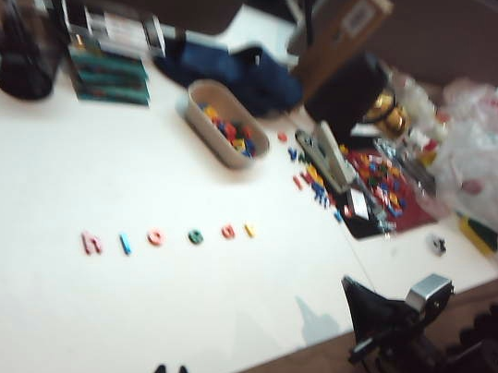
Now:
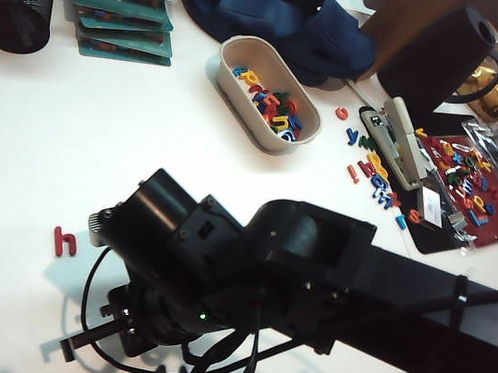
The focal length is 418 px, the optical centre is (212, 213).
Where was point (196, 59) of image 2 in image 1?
[167, 100]
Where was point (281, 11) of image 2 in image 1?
[229, 62]
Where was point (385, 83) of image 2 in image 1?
[312, 113]
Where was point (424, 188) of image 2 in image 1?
[352, 190]
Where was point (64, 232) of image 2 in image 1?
[89, 235]
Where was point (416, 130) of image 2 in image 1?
[339, 147]
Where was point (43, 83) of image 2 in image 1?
[55, 124]
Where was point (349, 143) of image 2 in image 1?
[291, 159]
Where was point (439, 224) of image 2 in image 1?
[366, 217]
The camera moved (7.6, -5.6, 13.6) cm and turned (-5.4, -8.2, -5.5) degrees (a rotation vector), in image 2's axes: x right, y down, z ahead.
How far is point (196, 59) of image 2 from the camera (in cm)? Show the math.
Match in image 1: (167, 100)
Lens distortion: small
With the camera's turn undone = (167, 100) rotated by (5.4, 8.2, 5.5) degrees = (240, 56)
Shift in x = 240 - 196 = 44 px
Pixels from centre = 240 - 212 = 28 px
Depth = (focal length * move right - pixels from centre * move ahead) / shift = (418 * 7.6 - 28 * 13.6) / 44 = (3176.8 - 380.8) / 44 = 2796 / 44 = 63.5 cm
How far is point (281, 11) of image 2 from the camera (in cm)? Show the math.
Match in image 1: (229, 62)
Lens distortion: small
With the camera's turn undone = (229, 62) rotated by (5.4, 8.2, 5.5) degrees = (309, 18)
Shift in x = 309 - 281 = 28 px
Pixels from centre = 309 - 212 = 97 px
Depth = (focal length * move right - pixels from centre * move ahead) / shift = (418 * 7.6 - 97 * 13.6) / 28 = (3176.8 - 1319.2) / 28 = 1857.6 / 28 = 66.3 cm
